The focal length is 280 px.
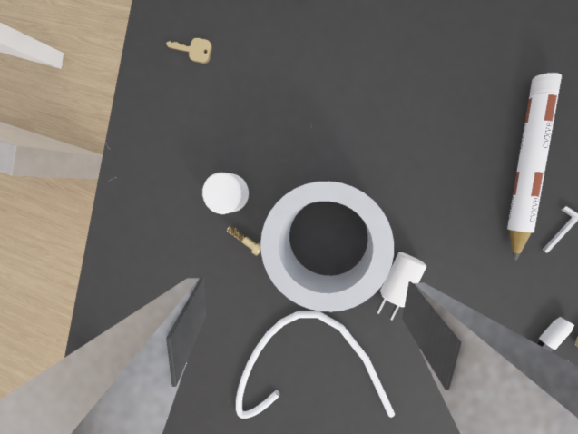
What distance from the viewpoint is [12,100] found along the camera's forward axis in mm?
1365

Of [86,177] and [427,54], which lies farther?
[86,177]

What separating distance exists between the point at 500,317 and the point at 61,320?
185.2 centimetres

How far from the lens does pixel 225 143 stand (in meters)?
0.285

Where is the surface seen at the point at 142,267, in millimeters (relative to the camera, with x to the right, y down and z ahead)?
(-164, 56, 318)

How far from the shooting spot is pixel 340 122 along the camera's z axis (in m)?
0.263

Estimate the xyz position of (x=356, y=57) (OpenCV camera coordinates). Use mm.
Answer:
(60, -143, 255)

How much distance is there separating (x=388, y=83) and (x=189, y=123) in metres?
0.196

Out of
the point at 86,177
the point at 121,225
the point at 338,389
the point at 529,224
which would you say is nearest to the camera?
the point at 529,224

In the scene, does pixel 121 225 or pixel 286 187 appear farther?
pixel 121 225

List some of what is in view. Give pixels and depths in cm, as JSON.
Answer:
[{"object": "cylinder", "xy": [225, 192], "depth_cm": 26.5}, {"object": "bolt", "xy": [245, 240], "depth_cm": 28.1}, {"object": "plug", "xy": [555, 334], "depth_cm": 23.7}, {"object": "marker", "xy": [533, 159], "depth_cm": 22.3}, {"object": "hex key", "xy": [564, 229], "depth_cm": 23.4}, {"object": "charger", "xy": [399, 281], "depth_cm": 24.3}]

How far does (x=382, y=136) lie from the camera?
257mm

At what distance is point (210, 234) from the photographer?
0.979 feet

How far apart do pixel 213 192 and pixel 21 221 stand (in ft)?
5.662

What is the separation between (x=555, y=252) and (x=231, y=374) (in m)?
0.330

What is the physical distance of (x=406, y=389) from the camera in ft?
0.905

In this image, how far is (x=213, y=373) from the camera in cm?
31.4

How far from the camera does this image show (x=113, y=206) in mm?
317
